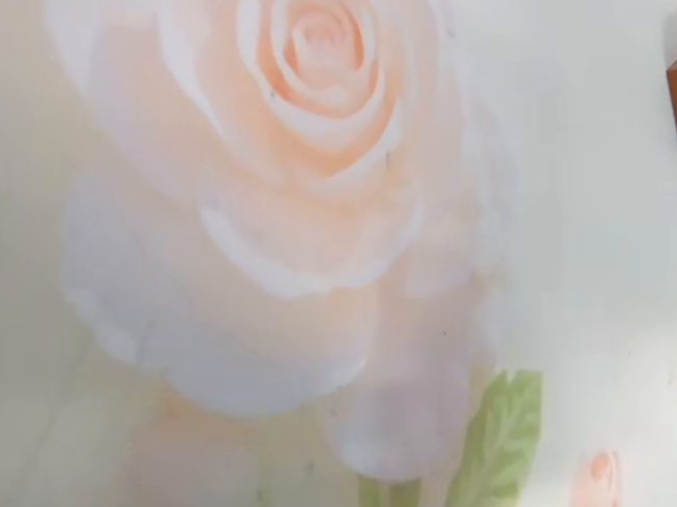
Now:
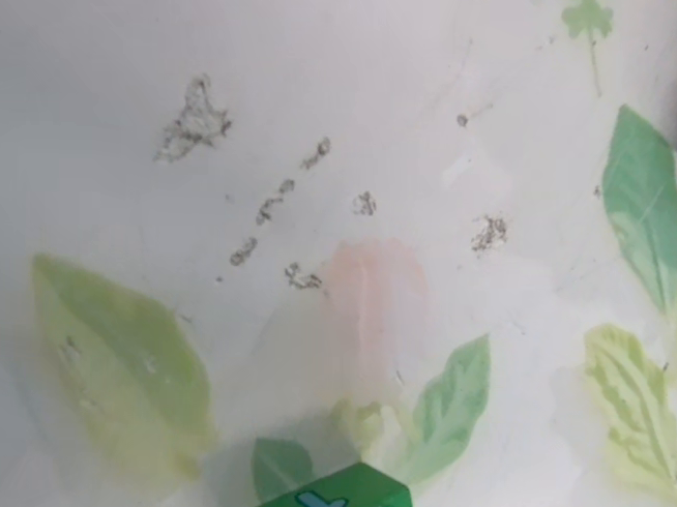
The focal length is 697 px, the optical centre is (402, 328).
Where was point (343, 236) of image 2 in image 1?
out of view
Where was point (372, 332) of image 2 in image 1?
out of view
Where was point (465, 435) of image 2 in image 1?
out of view
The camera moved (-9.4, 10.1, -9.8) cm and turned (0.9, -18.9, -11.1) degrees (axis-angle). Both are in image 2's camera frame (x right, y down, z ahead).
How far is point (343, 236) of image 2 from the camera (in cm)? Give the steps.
Same point in image 1: out of view, so can't triangulate
Depth ≈ 14.4 cm
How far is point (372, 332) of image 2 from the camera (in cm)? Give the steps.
Same point in image 1: out of view, so can't triangulate
Depth ≈ 15.0 cm
